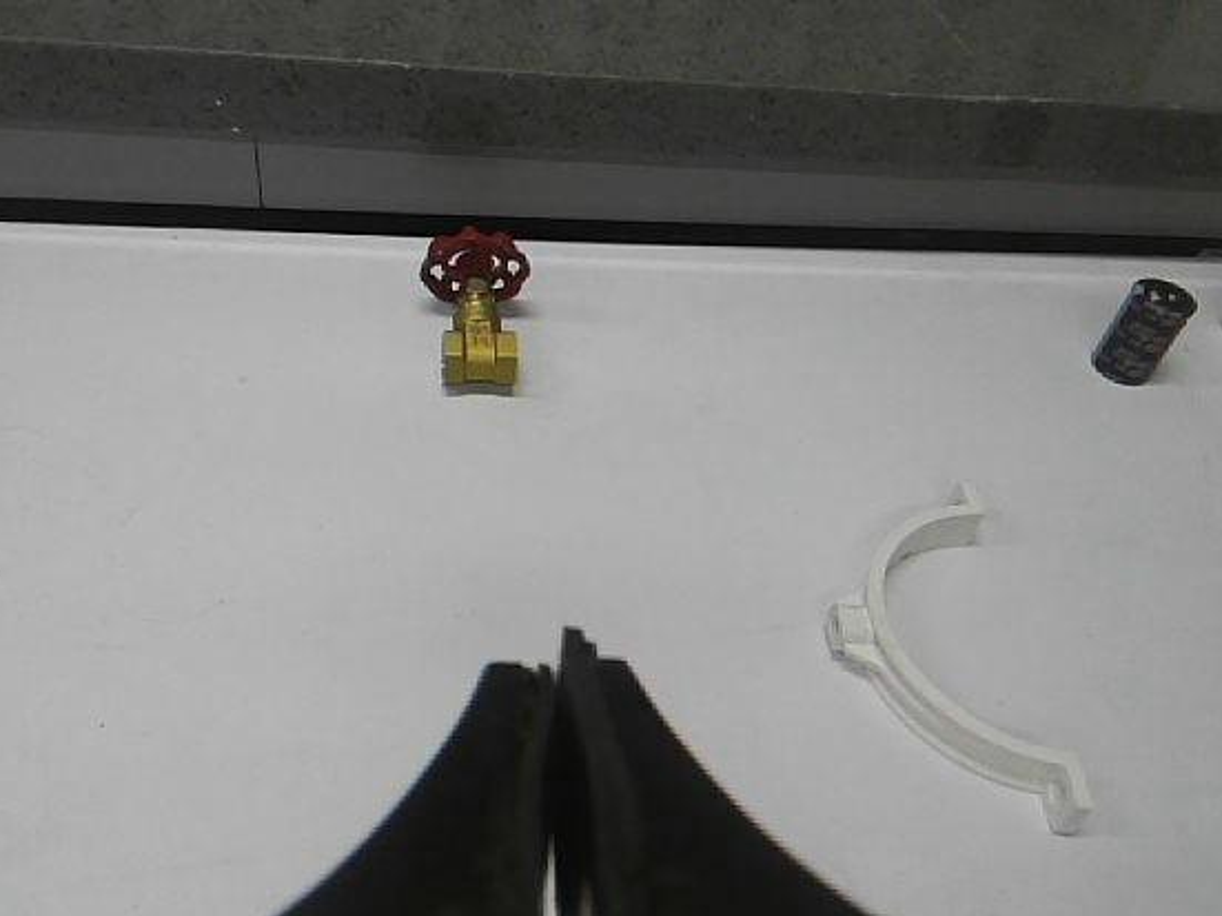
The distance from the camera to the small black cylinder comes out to 53.4 centimetres.
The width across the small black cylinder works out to 2.8 centimetres.
